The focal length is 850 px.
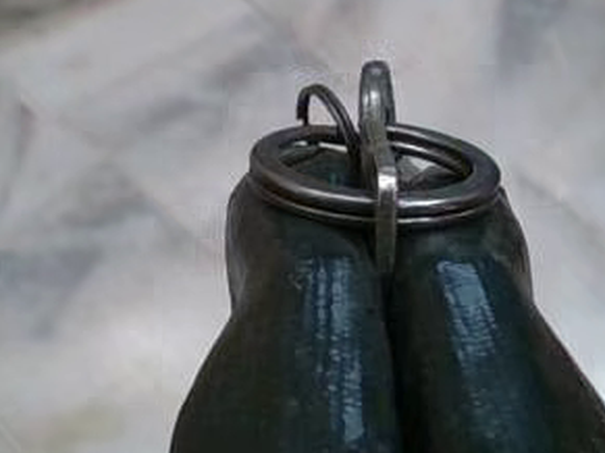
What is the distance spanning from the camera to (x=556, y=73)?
3.558 feet

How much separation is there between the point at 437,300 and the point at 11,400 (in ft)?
2.88

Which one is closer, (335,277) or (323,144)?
(335,277)

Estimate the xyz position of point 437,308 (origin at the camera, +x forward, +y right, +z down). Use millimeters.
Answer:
(66, 11, 6)

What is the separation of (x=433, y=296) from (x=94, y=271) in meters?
0.90

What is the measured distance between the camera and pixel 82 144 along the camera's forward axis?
3.325ft

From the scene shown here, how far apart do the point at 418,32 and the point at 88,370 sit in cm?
60.3

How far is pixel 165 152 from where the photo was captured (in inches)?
39.80

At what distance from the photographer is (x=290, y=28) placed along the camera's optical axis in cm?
110.8

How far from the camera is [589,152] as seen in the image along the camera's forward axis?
3.355 feet

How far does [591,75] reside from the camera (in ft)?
3.56

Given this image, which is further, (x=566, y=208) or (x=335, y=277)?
(x=566, y=208)

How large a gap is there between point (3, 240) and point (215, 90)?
0.31 metres

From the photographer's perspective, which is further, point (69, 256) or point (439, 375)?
point (69, 256)

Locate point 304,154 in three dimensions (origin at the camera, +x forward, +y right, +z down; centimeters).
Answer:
(10.3, 0.0, -0.9)

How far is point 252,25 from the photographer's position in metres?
1.11

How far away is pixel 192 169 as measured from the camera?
1.00 m
